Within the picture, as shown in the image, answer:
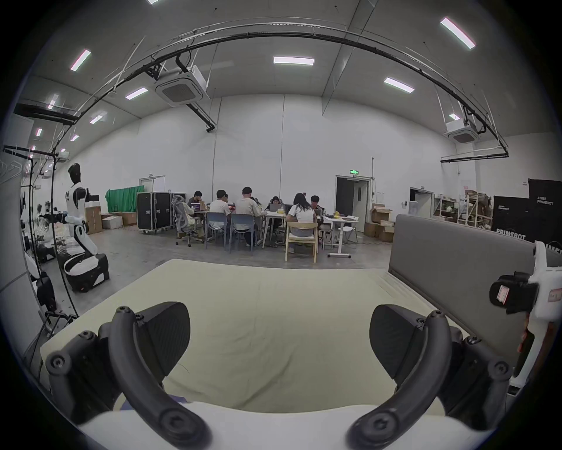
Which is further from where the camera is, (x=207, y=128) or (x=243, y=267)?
(x=207, y=128)

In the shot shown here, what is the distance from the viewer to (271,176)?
19.168ft

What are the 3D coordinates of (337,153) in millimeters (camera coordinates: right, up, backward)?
(2134, 2735, -5705)

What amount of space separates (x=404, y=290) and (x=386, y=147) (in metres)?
6.994

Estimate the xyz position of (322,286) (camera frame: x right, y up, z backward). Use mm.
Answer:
(280, -409, -1064)

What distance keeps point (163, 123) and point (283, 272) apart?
8524mm

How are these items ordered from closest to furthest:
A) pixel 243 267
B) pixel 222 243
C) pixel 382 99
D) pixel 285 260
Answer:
pixel 243 267 → pixel 285 260 → pixel 222 243 → pixel 382 99

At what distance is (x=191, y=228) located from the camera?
11.491 ft

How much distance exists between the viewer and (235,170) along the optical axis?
19.096ft

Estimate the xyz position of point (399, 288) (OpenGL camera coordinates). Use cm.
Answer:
(83.7, -44.6, -93.7)

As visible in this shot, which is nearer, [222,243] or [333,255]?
[333,255]

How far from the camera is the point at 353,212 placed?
6.864 metres

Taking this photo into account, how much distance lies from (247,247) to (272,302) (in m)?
2.907

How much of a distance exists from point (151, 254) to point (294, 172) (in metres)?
5.080

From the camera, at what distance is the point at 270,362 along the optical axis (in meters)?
0.462

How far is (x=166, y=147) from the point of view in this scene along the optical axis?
5.637 metres

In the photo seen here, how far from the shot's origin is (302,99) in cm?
536.4

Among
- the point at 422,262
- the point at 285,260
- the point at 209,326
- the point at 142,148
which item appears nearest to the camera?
the point at 209,326

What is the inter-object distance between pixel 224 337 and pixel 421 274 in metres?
1.234

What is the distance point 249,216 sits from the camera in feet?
10.032

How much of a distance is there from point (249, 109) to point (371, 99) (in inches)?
193.55

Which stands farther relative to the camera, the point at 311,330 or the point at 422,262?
the point at 422,262

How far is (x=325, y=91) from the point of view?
4.675 metres
